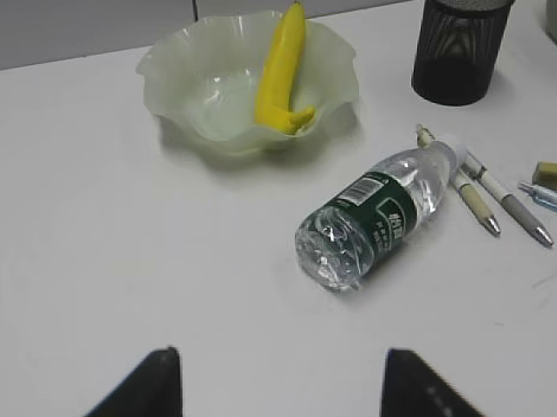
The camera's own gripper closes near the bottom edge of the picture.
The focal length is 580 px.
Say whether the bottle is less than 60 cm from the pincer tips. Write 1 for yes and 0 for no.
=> 1
